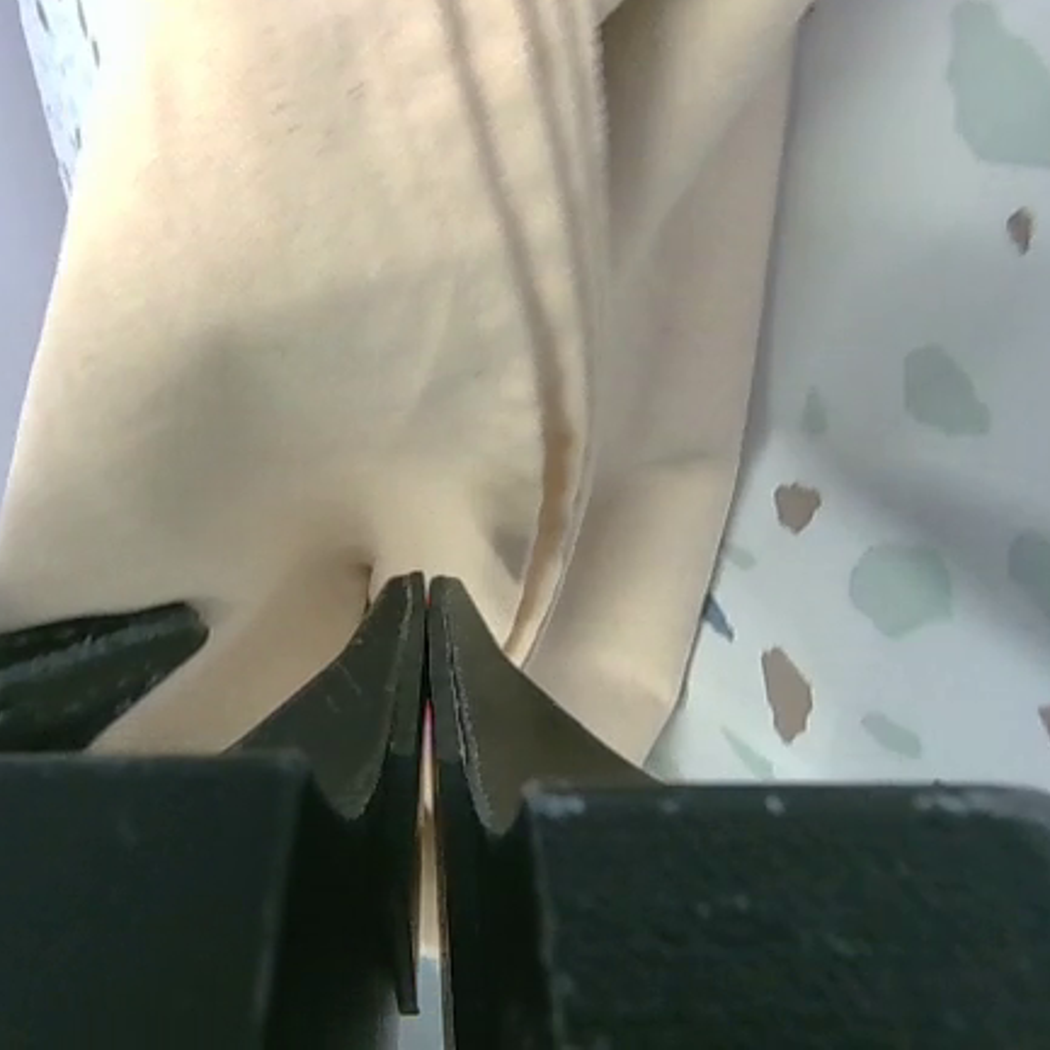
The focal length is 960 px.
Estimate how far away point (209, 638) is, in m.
0.181
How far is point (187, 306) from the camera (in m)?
0.128
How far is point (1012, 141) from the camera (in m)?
0.117
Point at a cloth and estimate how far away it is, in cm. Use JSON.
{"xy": [413, 272], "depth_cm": 12.9}
